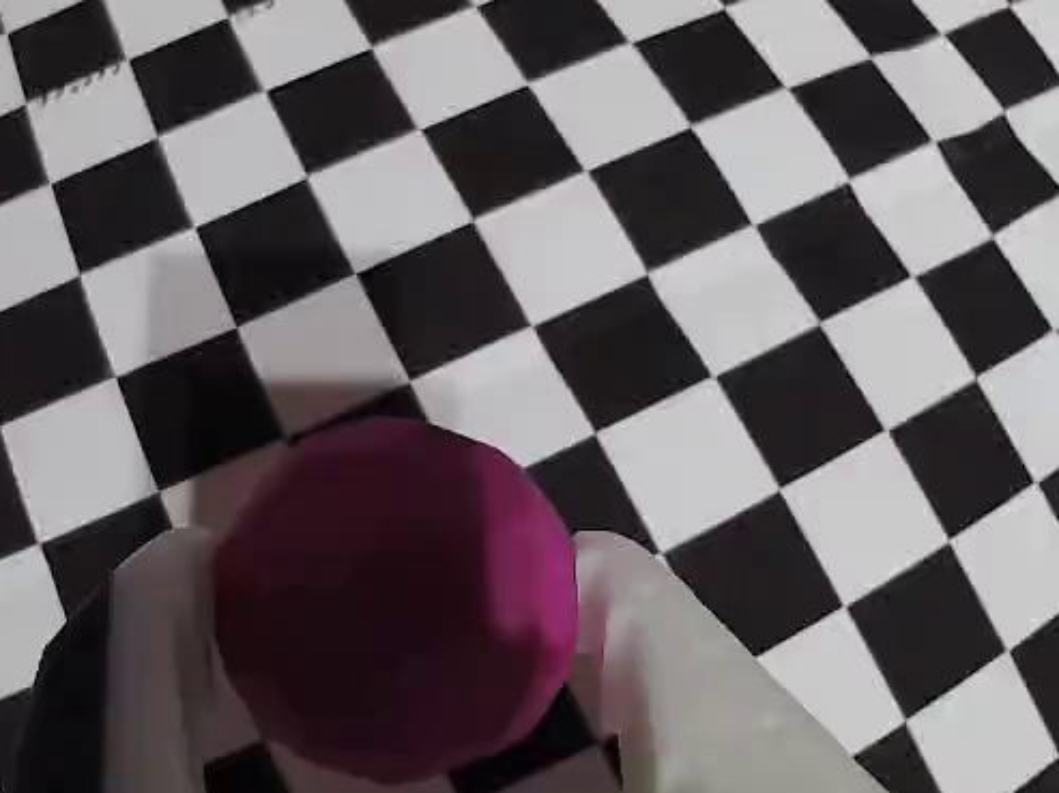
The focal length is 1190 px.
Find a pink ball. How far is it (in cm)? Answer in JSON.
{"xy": [400, 602], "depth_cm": 11.1}
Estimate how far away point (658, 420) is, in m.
0.172
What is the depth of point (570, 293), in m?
0.180
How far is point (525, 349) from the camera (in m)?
0.177
